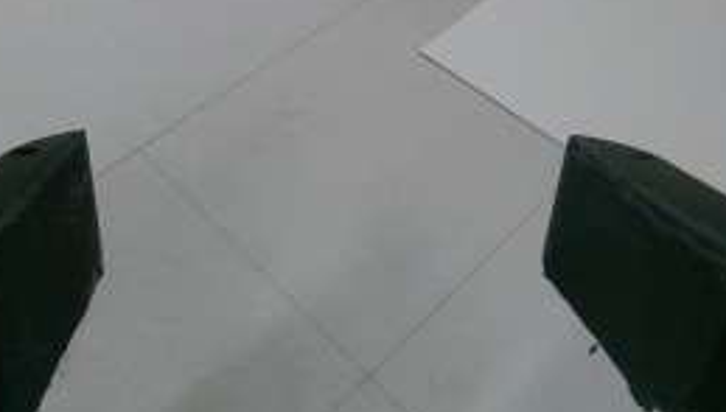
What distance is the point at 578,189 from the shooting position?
0.101m

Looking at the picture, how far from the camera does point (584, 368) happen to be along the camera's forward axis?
0.501 feet

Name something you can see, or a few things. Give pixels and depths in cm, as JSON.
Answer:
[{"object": "paper", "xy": [685, 71], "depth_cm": 21.3}]

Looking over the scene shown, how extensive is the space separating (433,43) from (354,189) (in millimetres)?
66

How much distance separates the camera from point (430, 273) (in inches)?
6.37

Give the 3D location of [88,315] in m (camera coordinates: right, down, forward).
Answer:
(-0.069, 0.027, 0.144)

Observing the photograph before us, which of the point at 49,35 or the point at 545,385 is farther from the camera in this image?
the point at 49,35

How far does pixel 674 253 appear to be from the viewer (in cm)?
8.2

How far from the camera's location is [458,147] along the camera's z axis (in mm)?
186

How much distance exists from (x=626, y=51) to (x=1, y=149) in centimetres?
20.1

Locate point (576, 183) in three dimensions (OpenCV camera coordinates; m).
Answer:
(0.033, -0.003, 0.102)

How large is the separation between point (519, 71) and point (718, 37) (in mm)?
73

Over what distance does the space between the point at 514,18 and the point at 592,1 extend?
0.031m

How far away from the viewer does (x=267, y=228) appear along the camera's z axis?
0.536ft

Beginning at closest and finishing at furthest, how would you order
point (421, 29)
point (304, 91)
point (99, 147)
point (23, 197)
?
point (23, 197) < point (99, 147) < point (304, 91) < point (421, 29)

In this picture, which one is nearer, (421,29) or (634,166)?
(634,166)

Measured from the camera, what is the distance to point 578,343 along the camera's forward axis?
0.512 ft

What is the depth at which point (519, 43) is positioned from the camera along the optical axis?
21.3cm
